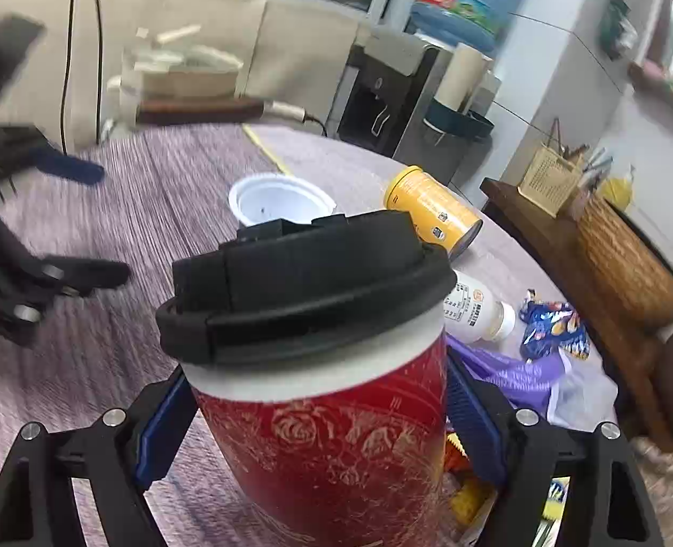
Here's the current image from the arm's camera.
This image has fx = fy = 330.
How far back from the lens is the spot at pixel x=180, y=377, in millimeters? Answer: Approximately 93 millimeters
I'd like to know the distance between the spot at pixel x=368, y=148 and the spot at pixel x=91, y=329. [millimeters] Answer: Approximately 864 millimeters
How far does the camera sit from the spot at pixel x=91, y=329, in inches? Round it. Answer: Approximately 7 inches
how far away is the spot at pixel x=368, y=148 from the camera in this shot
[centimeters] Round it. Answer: Approximately 90 centimeters
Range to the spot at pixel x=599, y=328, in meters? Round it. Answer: Approximately 0.48 meters
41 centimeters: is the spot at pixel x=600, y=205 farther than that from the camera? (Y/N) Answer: Y
